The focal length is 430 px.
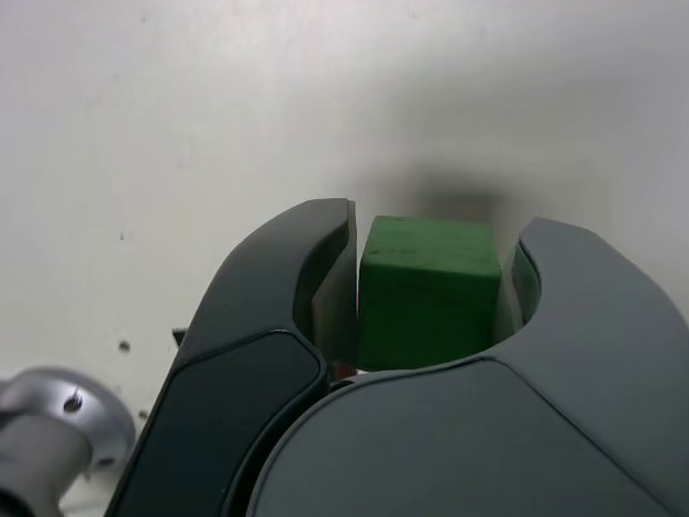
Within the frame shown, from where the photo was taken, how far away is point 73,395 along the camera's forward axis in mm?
312

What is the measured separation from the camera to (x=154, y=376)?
308 millimetres

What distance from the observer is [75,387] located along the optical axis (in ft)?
1.026

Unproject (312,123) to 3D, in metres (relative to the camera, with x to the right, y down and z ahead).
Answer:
(-0.016, -0.069, 0.219)

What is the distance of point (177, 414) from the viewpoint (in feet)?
0.215

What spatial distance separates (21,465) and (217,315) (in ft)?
0.950

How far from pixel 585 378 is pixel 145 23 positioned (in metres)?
0.235

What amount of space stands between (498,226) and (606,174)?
0.057m

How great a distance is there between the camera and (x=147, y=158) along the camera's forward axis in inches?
9.30

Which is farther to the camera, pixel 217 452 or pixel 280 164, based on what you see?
pixel 280 164

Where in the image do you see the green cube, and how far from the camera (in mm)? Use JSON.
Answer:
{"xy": [429, 289], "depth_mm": 113}

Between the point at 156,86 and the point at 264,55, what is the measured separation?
0.060m

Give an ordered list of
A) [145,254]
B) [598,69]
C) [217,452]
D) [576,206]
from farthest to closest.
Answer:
[145,254], [576,206], [598,69], [217,452]

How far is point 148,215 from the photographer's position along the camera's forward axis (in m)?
0.252

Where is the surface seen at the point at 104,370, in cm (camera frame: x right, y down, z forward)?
(-17.5, 8.2, 31.0)

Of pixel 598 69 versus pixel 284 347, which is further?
pixel 598 69

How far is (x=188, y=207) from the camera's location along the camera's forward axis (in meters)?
0.247

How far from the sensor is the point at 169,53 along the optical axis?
211mm
